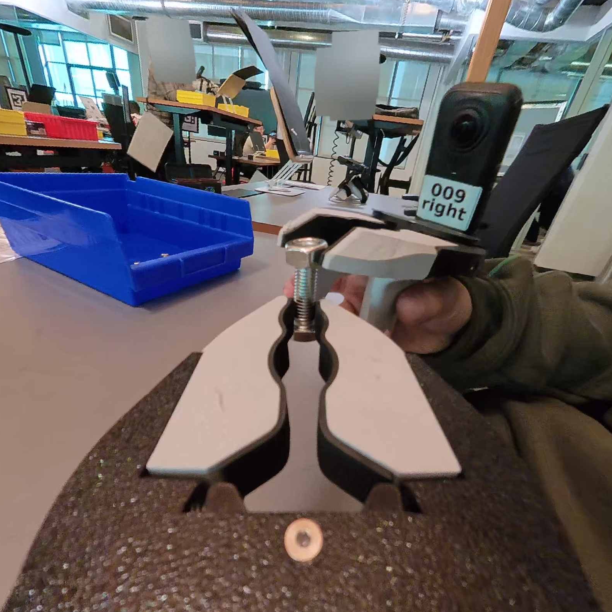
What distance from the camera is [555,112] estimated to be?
4.860ft

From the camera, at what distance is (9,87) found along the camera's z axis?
405.0 cm

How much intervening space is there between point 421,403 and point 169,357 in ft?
0.841

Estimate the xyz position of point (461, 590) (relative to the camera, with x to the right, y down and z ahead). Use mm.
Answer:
(22, 40, 41)

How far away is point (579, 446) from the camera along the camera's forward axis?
0.188 meters

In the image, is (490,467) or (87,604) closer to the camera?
(87,604)

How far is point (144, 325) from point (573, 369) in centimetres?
39.2

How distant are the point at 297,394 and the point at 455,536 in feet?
0.699

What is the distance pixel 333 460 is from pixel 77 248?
1.308ft

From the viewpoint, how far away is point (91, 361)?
26.3 cm

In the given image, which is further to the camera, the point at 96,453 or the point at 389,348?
the point at 389,348

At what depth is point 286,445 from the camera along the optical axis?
0.247ft

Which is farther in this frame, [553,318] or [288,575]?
[553,318]

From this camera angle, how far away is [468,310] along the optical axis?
8.37 inches

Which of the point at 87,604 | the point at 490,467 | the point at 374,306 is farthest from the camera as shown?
the point at 374,306

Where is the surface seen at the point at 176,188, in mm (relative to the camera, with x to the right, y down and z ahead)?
(-212, -188, 524)

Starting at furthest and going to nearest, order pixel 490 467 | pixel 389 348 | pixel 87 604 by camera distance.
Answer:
pixel 389 348 > pixel 490 467 > pixel 87 604

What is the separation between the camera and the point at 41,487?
16.4 centimetres

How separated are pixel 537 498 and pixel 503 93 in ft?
0.679

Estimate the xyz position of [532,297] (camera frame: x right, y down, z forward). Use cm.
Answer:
(17.1, -0.4, 23.5)

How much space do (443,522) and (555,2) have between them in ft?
18.559

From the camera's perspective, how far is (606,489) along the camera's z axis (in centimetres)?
15.9

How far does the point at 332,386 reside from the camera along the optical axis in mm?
82
